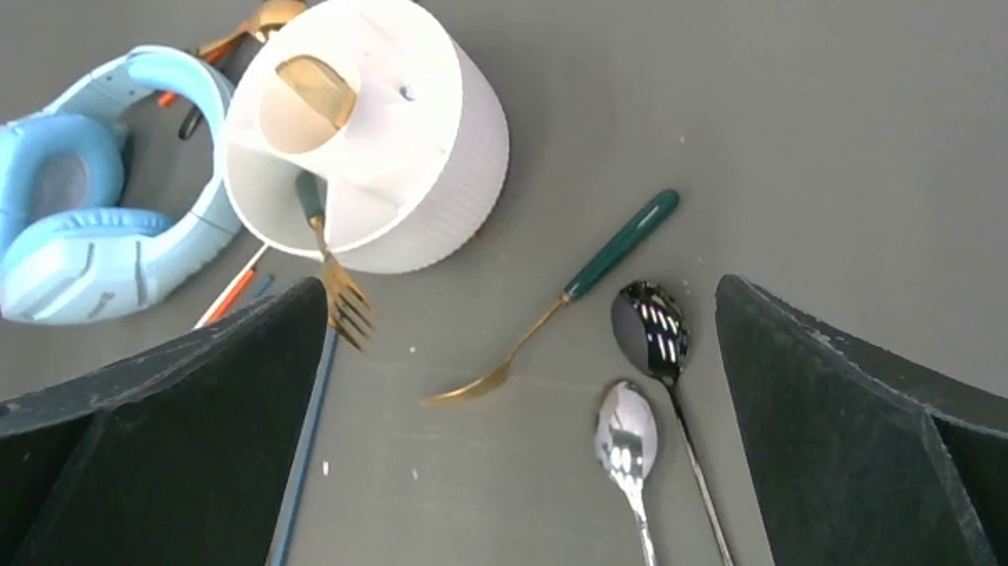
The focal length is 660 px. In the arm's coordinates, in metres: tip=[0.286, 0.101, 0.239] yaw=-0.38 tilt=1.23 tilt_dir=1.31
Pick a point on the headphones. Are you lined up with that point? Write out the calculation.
Headphones: pixel (84, 260)
Where the gripper would land if lowered straight down: (659, 368)
Gap right in the picture ~ -0.336 m
Gap up in the picture ~ 0.068 m
Picture right, in the arm's axes = (cos(yaw), sin(yaw)) = (cos(-0.38), sin(-0.38)) = (0.929, -0.371)
Picture up, in the arm's axes = (-sin(yaw), cos(yaw)) = (0.371, 0.929)
Move = gap right * picture right + gap up * picture up = -0.336 * (0.929, -0.371) + 0.068 * (0.371, 0.929) = (-0.287, 0.188) m
New position = tip + move = (0.286, 0.101) + (-0.287, 0.188) = (-0.001, 0.289) m
Length of the move = sqrt((-0.287)**2 + 0.188**2) = 0.343 m
Lined up (within 0.02 m)? 0.343 >= 0.02, so no
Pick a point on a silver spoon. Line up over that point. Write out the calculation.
Silver spoon: pixel (627, 436)
Where the gripper would land if lowered straight down: (659, 368)
Gap right in the picture ~ -0.022 m
Gap up in the picture ~ -0.032 m
Picture right, in the arm's axes = (cos(yaw), sin(yaw)) = (cos(-0.38), sin(-0.38)) = (0.929, -0.371)
Picture up, in the arm's axes = (-sin(yaw), cos(yaw)) = (0.371, 0.929)
Move = gap right * picture right + gap up * picture up = -0.022 * (0.929, -0.371) + (-0.032) * (0.371, 0.929) = (-0.032, -0.022) m
New position = tip + move = (0.286, 0.101) + (-0.032, -0.022) = (0.254, 0.079) m
Length of the move = sqrt((-0.032)**2 + (-0.022)**2) = 0.039 m
Lined up before moving (within 0.02 m)? 0.039 >= 0.02, so no
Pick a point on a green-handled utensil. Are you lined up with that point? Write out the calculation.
Green-handled utensil: pixel (653, 215)
Where the gripper would land if lowered straight down: (659, 368)
Gap right in the picture ~ 0.001 m
Gap up in the picture ~ 0.084 m
Picture right, in the arm's axes = (cos(yaw), sin(yaw)) = (cos(-0.38), sin(-0.38)) = (0.929, -0.371)
Picture up, in the arm's axes = (-sin(yaw), cos(yaw)) = (0.371, 0.929)
Move = gap right * picture right + gap up * picture up = 0.001 * (0.929, -0.371) + 0.084 * (0.371, 0.929) = (0.032, 0.078) m
New position = tip + move = (0.286, 0.101) + (0.032, 0.078) = (0.318, 0.179) m
Length of the move = sqrt(0.032**2 + 0.078**2) = 0.084 m
Lined up (within 0.02 m)? 0.084 >= 0.02, so no
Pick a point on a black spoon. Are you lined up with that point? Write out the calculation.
Black spoon: pixel (648, 324)
Where the gripper would land if lowered straight down: (659, 368)
Gap right in the picture ~ -0.004 m
Gap up in the picture ~ 0.022 m
Picture right, in the arm's axes = (cos(yaw), sin(yaw)) = (cos(-0.38), sin(-0.38)) = (0.929, -0.371)
Picture up, in the arm's axes = (-sin(yaw), cos(yaw)) = (0.371, 0.929)
Move = gap right * picture right + gap up * picture up = -0.004 * (0.929, -0.371) + 0.022 * (0.371, 0.929) = (0.004, 0.022) m
New position = tip + move = (0.286, 0.101) + (0.004, 0.022) = (0.290, 0.123) m
Length of the move = sqrt(0.004**2 + 0.022**2) = 0.022 m
Lined up (within 0.02 m)? 0.022 >= 0.02, so no
